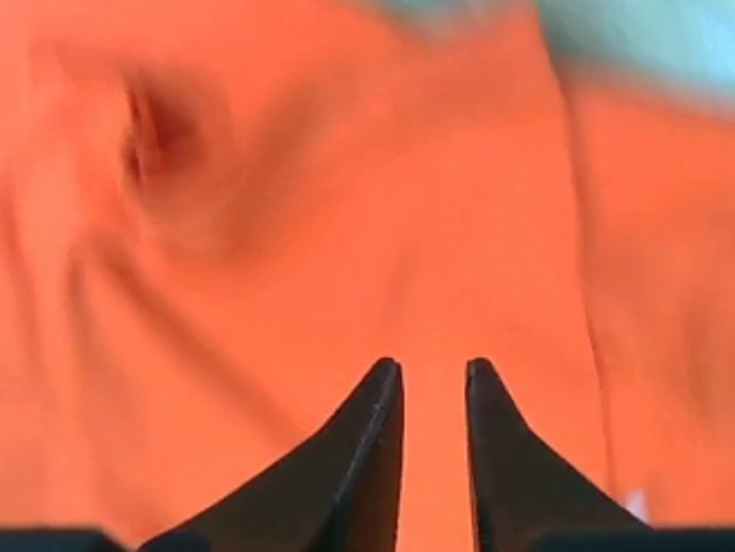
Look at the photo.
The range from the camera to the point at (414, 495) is 0.253 m.
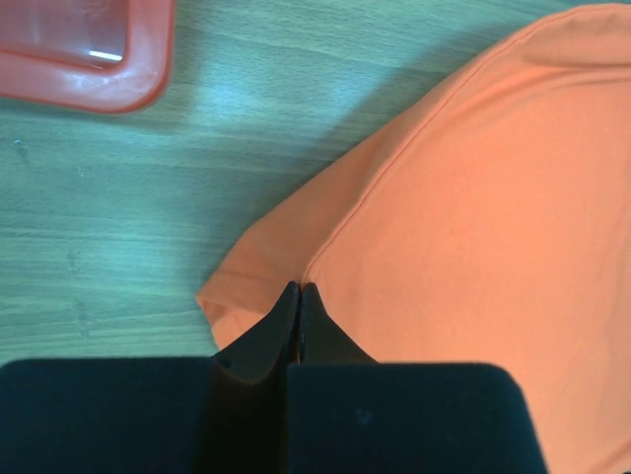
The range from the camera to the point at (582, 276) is 0.295 m.
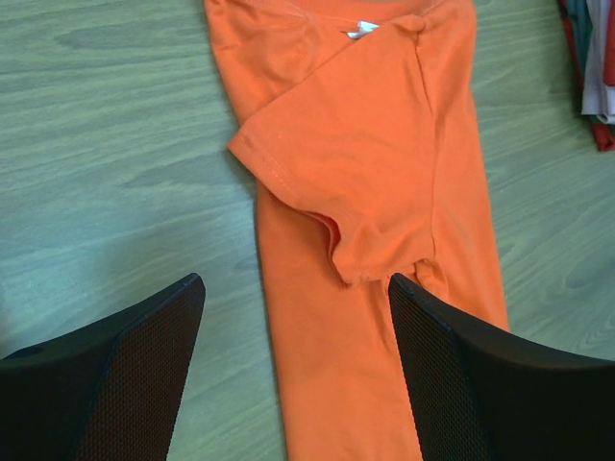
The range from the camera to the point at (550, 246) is 0.389 m.
